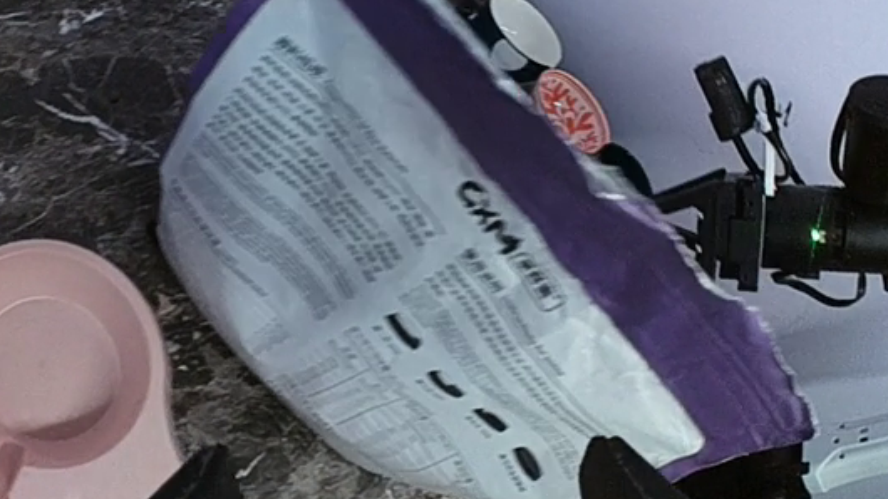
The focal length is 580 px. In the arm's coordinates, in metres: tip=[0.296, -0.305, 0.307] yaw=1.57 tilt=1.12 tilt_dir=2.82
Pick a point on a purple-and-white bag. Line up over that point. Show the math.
Purple-and-white bag: pixel (453, 292)
Going straight down, the gripper lands at: (157, 489)
Gap right in the picture ≈ 0.062 m
Gap up in the picture ≈ 0.073 m
Picture right, in the arm's axes = (cos(yaw), sin(yaw)) = (cos(1.57), sin(1.57)) = (0.001, 1.000)
Picture up, in the arm's axes = (-sin(yaw), cos(yaw)) = (-1.000, 0.001)
Move = gap right × picture right + gap up × picture up = 0.062 × (0.001, 1.000) + 0.073 × (-1.000, 0.001) = (-0.073, 0.062) m
New position = tip + move = (0.296, -0.305) + (-0.073, 0.062) = (0.223, -0.243) m
Distance to move = √((-0.073)² + 0.062²) = 0.096 m
Lined up before the move (within 0.02 m)? 0.096 ≥ 0.02, so no
